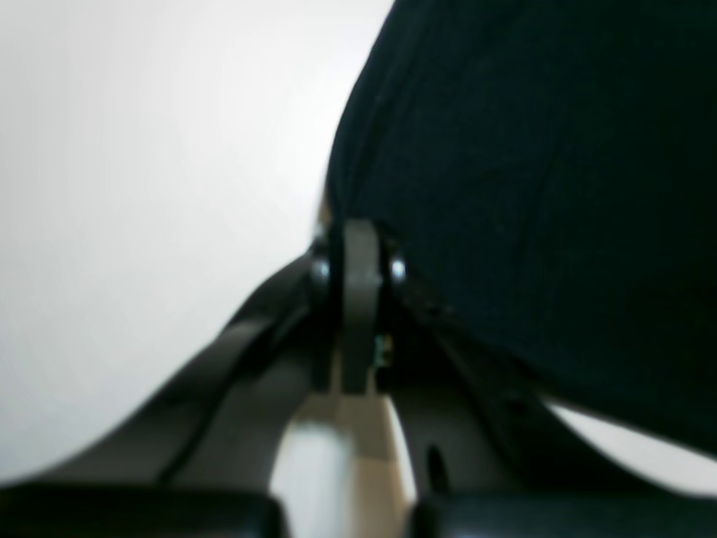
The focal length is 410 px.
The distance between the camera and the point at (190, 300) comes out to 12.8 centimetres.
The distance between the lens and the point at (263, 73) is 14.6 centimetres.
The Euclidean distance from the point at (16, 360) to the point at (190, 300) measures 5.6 centimetres.
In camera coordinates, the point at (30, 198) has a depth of 13.2 centimetres.
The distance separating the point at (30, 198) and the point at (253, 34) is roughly 9.6 centimetres.
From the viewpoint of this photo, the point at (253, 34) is 14.9 centimetres away.
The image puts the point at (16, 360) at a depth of 12.2 centimetres.
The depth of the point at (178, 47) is 14.6 centimetres.
